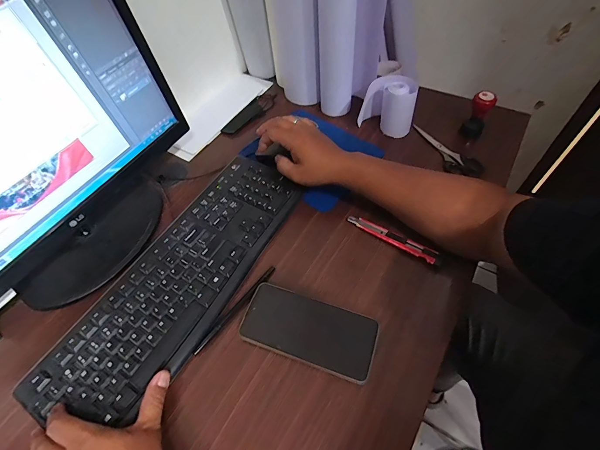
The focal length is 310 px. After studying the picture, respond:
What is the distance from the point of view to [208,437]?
0.34 metres

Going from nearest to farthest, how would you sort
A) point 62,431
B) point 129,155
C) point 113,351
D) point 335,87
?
1. point 62,431
2. point 113,351
3. point 129,155
4. point 335,87

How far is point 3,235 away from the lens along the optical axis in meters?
0.36

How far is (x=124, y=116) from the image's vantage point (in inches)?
16.84

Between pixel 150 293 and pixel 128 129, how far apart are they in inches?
9.04

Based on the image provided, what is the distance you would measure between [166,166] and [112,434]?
1.391ft

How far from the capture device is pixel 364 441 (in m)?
0.33

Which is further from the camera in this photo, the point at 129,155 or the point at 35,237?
the point at 129,155

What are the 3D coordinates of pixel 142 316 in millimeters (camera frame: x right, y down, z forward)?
(-204, 119, 407)

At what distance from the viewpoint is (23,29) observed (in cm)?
31.1

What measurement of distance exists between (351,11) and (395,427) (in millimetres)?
578

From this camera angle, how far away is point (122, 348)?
1.267ft

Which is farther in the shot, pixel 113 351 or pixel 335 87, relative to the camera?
pixel 335 87

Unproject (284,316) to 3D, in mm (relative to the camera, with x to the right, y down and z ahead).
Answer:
(-20, 116, 397)

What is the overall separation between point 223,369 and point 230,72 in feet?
2.02

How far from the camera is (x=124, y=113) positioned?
1.395 feet

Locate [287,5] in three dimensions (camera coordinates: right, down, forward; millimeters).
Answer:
(-21, -369, 526)

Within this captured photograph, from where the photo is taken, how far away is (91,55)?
14.51 inches

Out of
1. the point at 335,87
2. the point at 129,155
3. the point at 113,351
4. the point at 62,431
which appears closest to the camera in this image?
the point at 62,431

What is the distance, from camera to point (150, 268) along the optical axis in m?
0.44

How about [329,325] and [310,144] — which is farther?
[310,144]

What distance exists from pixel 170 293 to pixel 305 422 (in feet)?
0.77

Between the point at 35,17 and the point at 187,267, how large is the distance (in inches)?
12.41
